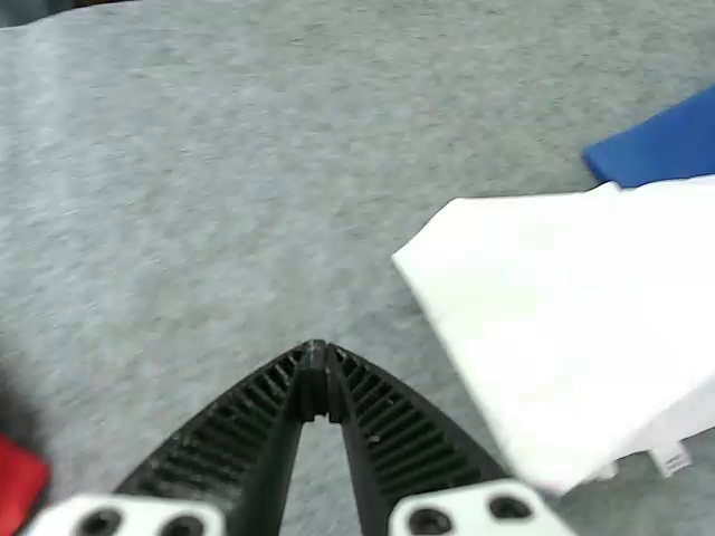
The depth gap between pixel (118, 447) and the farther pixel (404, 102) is 8.5 centimeters.
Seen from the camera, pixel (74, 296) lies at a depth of 29.3 centimeters.
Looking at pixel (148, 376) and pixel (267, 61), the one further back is pixel (267, 61).
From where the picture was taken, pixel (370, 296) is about 29.3 centimeters away.
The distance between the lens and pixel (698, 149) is 31.4 centimeters.
